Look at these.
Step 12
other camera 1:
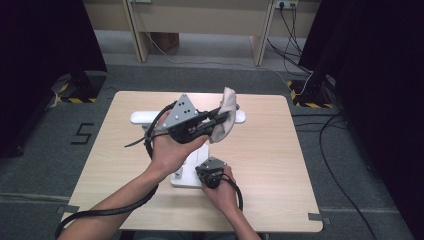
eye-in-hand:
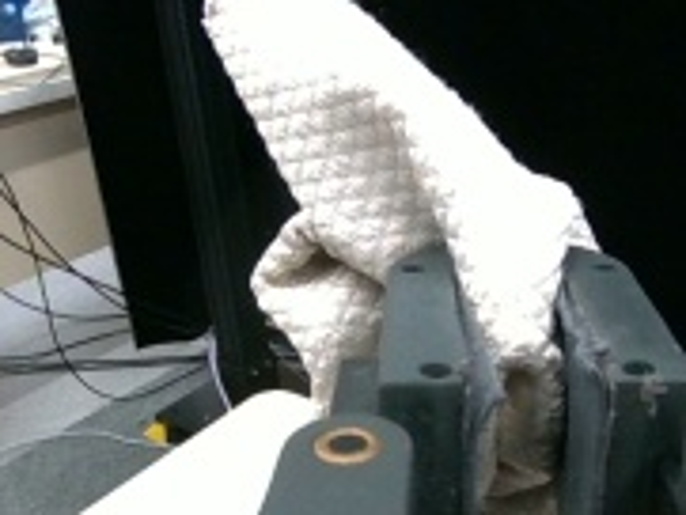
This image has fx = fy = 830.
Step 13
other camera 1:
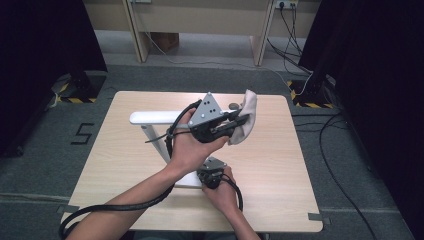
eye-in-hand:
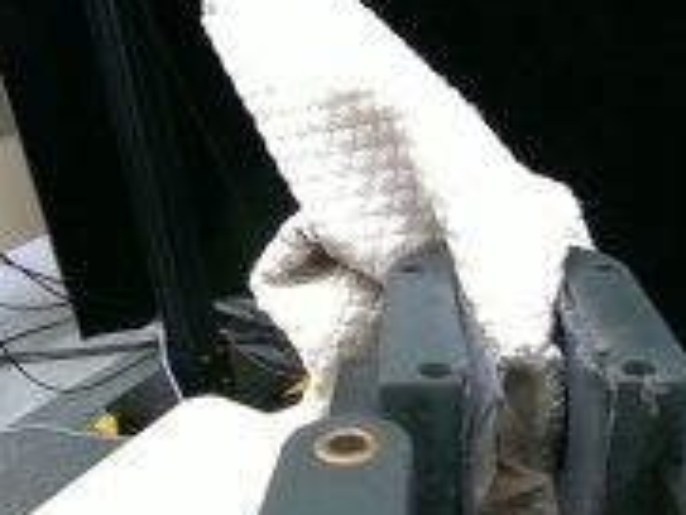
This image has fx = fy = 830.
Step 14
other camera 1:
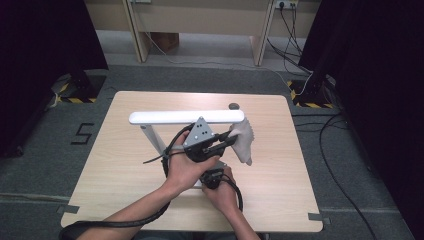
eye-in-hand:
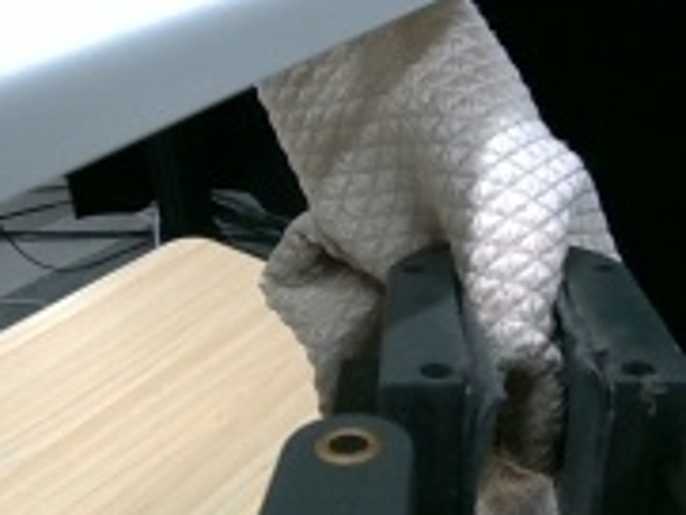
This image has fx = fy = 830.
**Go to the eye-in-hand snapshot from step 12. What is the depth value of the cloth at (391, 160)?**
0.11 metres.

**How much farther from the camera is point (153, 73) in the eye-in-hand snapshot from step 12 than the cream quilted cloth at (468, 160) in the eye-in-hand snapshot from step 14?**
1.43 metres.

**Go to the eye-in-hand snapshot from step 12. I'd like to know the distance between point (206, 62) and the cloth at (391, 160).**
1.42 metres.

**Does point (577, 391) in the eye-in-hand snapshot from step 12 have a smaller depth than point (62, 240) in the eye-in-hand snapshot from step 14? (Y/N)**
Y.

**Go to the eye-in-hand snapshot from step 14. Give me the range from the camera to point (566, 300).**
0.09 metres.

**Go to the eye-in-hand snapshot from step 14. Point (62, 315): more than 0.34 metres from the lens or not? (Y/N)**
Y.

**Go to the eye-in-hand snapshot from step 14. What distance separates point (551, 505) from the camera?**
0.10 metres.

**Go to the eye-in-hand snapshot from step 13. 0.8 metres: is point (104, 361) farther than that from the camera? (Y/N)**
Y.

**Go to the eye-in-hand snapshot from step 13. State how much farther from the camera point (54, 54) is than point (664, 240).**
0.37 metres.

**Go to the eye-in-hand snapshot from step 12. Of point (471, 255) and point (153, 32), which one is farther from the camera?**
Point (153, 32).

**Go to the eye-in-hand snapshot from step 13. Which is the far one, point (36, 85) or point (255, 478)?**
Point (36, 85).

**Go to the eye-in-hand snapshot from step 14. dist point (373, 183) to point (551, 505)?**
0.05 metres.

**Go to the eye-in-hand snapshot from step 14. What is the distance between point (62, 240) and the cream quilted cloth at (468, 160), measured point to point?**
2.00 metres.

